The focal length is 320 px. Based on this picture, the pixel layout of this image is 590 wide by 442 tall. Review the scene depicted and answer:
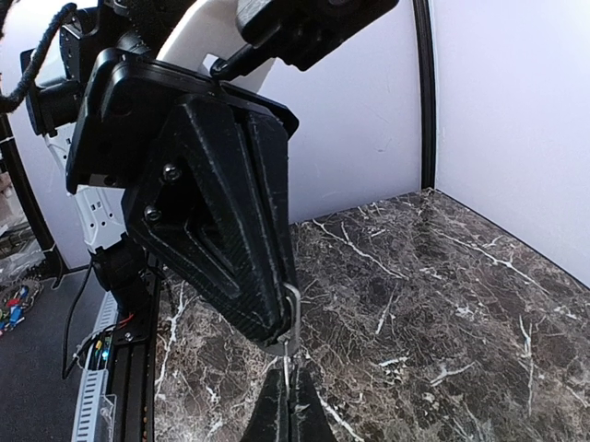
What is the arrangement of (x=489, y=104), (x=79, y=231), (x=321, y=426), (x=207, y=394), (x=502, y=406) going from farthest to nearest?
(x=79, y=231)
(x=489, y=104)
(x=207, y=394)
(x=502, y=406)
(x=321, y=426)

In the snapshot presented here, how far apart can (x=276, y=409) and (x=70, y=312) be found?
2.044 feet

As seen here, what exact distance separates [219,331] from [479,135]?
0.671 m

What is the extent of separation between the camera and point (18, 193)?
54.0 cm

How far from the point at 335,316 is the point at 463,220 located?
15.48 inches

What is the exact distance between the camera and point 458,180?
72.5cm

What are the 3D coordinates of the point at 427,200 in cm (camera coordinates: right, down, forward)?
(35.4, -5.4, 73.8)

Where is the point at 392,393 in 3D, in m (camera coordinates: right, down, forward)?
(0.126, 0.204, 0.324)

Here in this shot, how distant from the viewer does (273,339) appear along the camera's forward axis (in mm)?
90

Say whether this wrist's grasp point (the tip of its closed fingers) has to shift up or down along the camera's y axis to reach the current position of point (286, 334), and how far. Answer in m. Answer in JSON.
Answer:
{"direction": "up", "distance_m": 0.018}

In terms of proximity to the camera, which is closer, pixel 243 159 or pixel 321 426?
pixel 321 426

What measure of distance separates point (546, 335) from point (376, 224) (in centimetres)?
42.0

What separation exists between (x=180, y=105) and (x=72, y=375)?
0.505 meters

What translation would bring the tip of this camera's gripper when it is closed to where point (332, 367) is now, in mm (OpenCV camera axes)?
(59, 136, 281)

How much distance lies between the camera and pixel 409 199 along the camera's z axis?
2.467 ft

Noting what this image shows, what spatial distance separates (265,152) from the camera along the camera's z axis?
0.359ft

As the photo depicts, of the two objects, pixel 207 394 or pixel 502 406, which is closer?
pixel 502 406

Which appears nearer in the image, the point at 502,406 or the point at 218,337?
the point at 502,406

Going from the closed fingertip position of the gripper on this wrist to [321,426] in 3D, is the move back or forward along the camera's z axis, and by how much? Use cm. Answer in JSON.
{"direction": "back", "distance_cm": 3.2}

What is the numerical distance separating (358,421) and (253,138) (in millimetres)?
331

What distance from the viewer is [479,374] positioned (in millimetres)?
313

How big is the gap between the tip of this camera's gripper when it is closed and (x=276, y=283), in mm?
35

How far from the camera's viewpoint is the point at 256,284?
0.291ft

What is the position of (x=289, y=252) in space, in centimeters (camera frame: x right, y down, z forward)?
(0.1, 1.0, 9.9)

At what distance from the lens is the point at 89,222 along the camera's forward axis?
408mm

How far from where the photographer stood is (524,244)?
51.9 cm

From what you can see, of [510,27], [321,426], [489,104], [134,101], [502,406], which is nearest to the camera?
[321,426]
